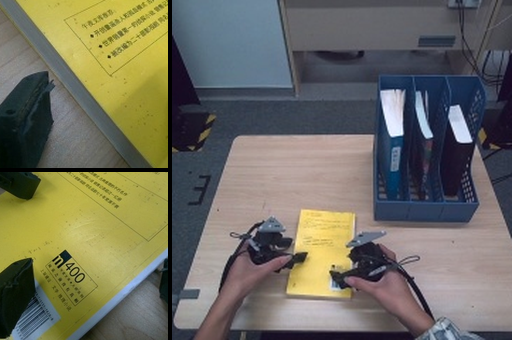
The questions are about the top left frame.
the surface at (73, 52) z-depth - 9.0 cm
the yellow book near (145, 35) / the surface at (72, 149) distance - 6.0 cm
farthest of the surface at (111, 55) and the surface at (30, 150) - The surface at (111, 55)
